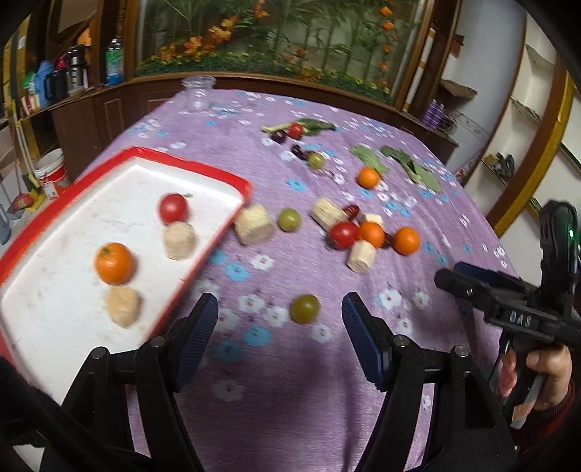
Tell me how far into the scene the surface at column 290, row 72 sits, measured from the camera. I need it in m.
1.074
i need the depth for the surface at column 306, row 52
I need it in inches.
39.6
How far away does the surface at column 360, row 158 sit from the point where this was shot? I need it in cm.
39.5
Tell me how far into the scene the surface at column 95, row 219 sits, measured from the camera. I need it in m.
0.188
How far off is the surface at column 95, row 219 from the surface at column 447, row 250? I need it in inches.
18.3
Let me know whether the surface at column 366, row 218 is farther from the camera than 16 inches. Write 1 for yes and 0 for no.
0
